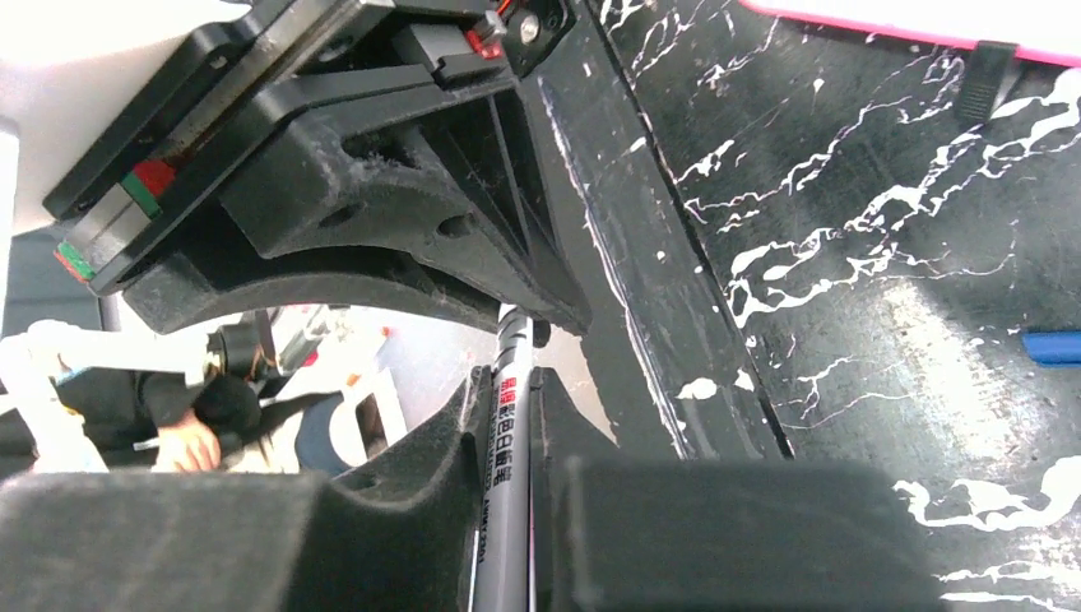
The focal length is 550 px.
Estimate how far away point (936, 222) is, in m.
0.250
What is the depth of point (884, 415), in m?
0.273
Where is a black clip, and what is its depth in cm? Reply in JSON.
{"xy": [992, 73], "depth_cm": 20.4}
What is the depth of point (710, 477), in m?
0.033
